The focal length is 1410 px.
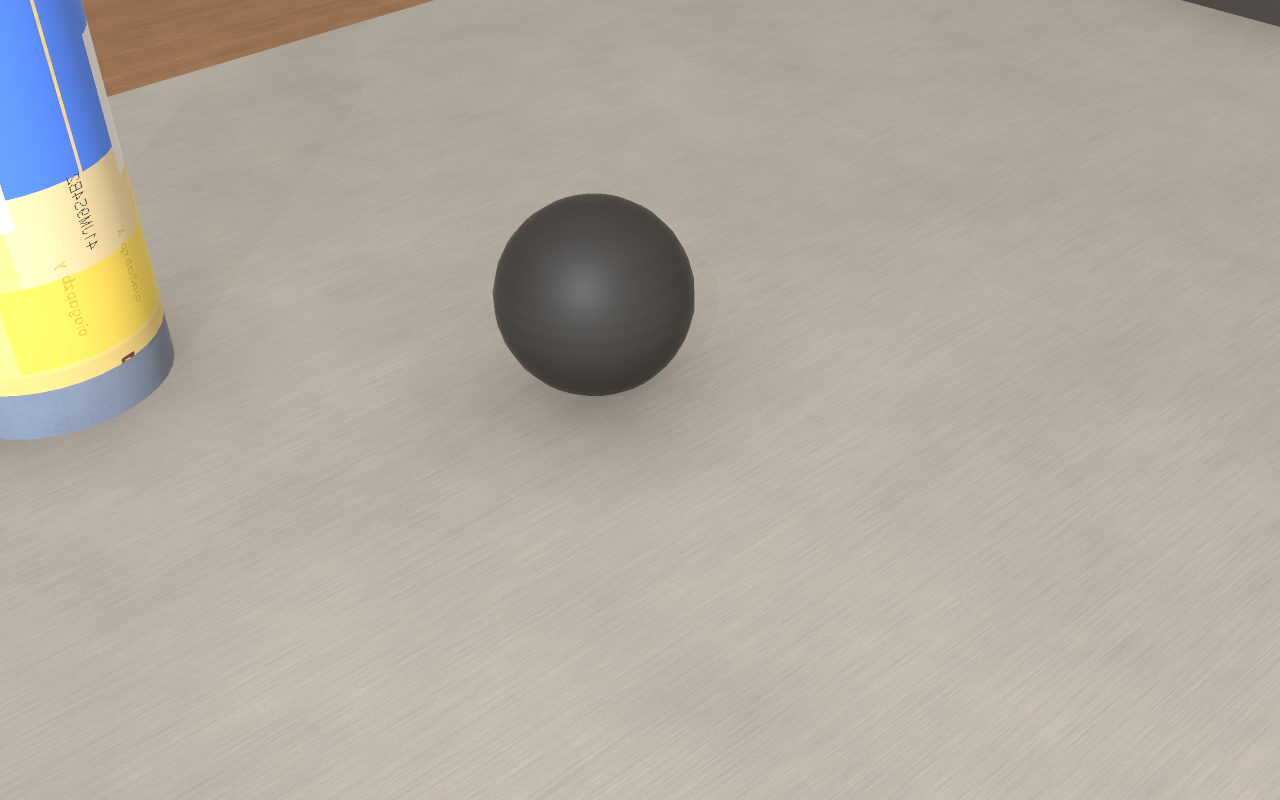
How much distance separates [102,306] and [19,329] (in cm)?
2.2

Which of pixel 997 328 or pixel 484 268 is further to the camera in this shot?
pixel 484 268

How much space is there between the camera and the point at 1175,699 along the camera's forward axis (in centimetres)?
30.5

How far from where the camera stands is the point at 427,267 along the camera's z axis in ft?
1.541

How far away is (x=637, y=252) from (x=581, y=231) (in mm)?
16

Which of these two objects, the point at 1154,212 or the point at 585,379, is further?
the point at 1154,212

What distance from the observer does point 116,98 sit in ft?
1.957

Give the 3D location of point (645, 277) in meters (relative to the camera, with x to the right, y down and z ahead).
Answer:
(0.001, -0.032, 0.372)

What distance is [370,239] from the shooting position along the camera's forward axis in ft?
1.598

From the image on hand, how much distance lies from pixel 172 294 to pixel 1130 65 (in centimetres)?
39.6

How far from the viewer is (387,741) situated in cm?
30.2

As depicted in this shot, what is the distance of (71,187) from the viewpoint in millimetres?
368

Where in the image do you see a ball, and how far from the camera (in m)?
(594, 294), 0.368 m

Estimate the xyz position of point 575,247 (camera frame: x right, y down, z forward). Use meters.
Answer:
(-0.017, -0.040, 0.370)

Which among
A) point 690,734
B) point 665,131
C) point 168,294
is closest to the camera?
point 690,734

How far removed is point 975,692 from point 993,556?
46 mm

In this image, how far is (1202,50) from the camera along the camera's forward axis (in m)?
0.601

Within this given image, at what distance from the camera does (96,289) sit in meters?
0.385
